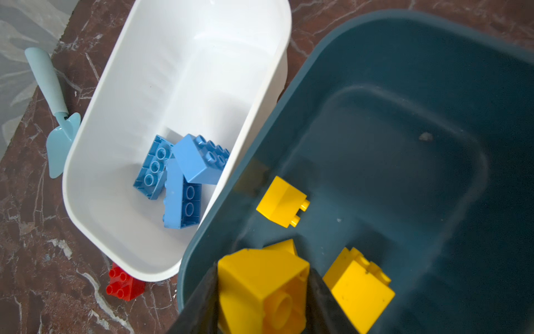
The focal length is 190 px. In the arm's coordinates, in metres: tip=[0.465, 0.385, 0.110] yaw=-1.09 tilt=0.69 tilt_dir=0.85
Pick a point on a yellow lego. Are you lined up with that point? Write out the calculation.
Yellow lego: pixel (260, 283)
Where the gripper would land, going straight down: (257, 275)
Error right in the picture ≈ 0.008 m
Error up in the picture ≈ 0.006 m (measured parallel to the ground, though from here the point appears below the landing spot)
Picture right, in the arm's axes = (cos(yaw), sin(yaw)) = (cos(-1.09), sin(-1.09)) = (0.462, -0.887)
Picture up, in the arm's axes = (-sin(yaw), cos(yaw)) = (0.887, 0.462)
Move = error right · picture right + error up · picture up = 0.008 · (0.462, -0.887) + 0.006 · (0.887, 0.462) = (0.009, -0.004) m
New position = tip + move = (0.465, 0.385) + (0.009, -0.004) = (0.474, 0.381) m
Distance to move = √(0.009² + (-0.004)²) = 0.010 m
Lined up (within 0.02 m)? 0.010 < 0.02, so yes
